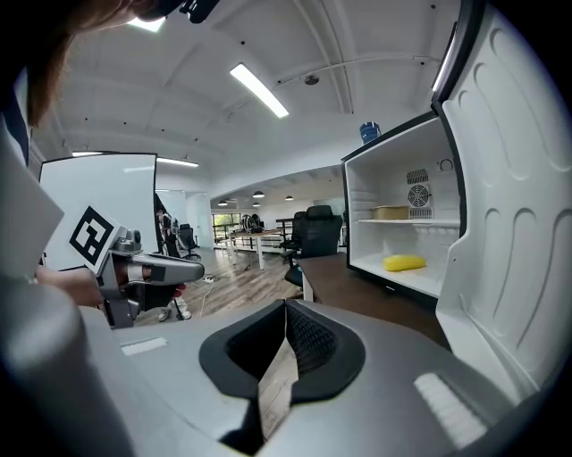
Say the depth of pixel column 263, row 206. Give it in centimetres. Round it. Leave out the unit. 498
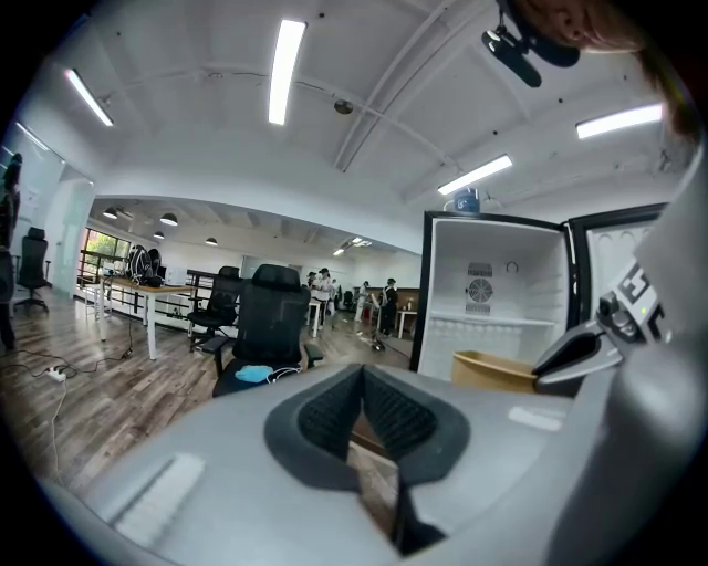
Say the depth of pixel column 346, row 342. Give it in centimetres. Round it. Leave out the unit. 327
